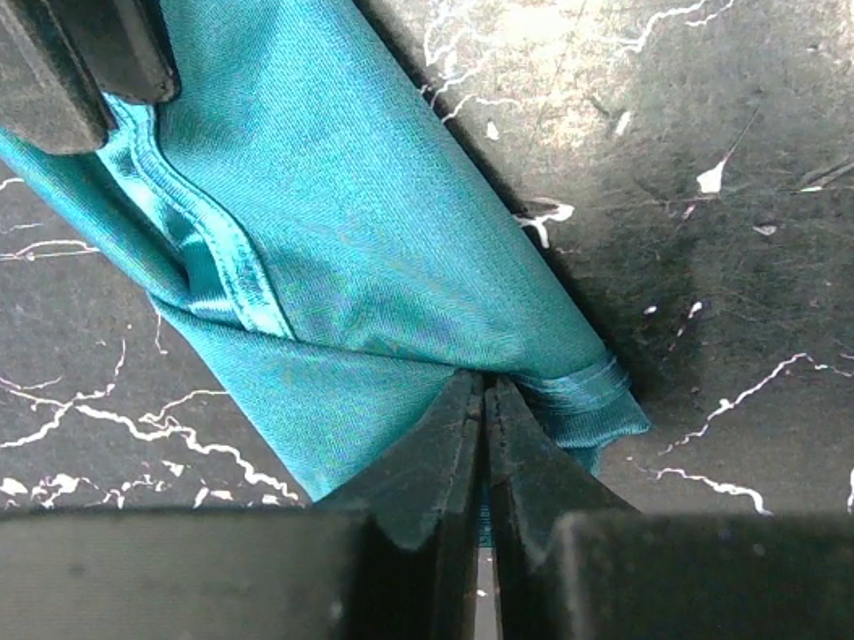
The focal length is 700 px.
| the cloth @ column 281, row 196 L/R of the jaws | Left |
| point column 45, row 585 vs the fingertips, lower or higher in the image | Lower |
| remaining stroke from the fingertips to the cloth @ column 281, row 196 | 2.7cm |
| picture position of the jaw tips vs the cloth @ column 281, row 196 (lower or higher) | Lower |
